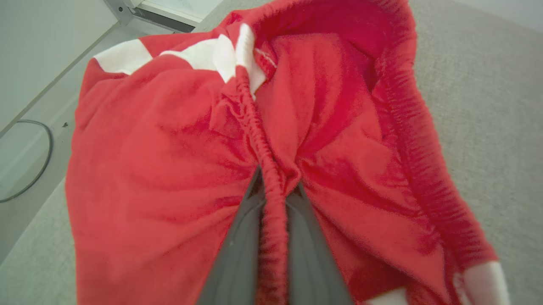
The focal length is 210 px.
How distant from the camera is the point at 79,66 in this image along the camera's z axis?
608 mm

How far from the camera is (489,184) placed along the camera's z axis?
10.8 centimetres

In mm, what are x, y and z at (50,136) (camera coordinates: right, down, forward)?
(-636, -74, 561)

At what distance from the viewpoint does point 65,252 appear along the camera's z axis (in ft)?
0.37

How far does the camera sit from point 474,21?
6.67 inches

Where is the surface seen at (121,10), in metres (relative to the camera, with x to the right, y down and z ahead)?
(-0.460, -0.470, 0.604)

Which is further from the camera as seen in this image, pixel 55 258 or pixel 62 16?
pixel 62 16

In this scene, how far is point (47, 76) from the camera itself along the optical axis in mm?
552

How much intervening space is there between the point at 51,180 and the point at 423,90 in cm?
78.1

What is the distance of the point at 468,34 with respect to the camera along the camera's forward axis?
15.9 centimetres

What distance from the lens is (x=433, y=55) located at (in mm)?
147

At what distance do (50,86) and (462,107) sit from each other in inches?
35.88

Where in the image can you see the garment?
[161, 140]

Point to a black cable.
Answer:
(51, 145)

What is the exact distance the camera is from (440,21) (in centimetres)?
16.6

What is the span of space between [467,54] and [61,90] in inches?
36.00

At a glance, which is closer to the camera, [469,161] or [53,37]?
[469,161]

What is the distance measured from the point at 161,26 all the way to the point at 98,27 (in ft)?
0.68
